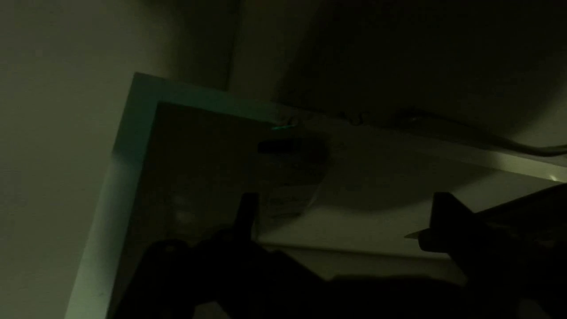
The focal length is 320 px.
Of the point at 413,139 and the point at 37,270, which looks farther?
the point at 37,270

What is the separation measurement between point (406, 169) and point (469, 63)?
0.311 feet

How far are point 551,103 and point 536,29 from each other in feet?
0.20

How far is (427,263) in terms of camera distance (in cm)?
61.7

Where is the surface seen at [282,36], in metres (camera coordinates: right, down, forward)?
(-0.001, -0.049, 0.129)

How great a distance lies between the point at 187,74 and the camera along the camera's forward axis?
156mm

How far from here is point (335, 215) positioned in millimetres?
331

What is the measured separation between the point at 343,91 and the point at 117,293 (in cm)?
13.0

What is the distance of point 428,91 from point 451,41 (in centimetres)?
3.4

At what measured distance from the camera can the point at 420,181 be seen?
23.9cm

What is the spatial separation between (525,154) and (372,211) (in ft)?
0.45

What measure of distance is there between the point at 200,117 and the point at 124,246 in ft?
0.22

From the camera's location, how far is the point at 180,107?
153mm

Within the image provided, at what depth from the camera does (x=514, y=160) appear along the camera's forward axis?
0.21 meters

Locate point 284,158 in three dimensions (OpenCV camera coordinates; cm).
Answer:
(-0.1, -0.2, 18.9)

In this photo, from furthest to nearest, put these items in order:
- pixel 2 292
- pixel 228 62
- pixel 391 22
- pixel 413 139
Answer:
pixel 2 292
pixel 413 139
pixel 228 62
pixel 391 22

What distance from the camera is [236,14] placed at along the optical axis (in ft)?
0.40

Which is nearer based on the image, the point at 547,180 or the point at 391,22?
the point at 391,22

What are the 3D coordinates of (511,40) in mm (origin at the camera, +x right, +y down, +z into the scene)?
(86, -46, 124)

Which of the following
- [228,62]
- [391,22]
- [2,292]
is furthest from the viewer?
[2,292]

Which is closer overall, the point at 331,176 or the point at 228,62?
the point at 228,62

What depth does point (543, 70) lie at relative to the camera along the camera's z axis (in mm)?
139

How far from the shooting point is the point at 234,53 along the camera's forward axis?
5.51 inches
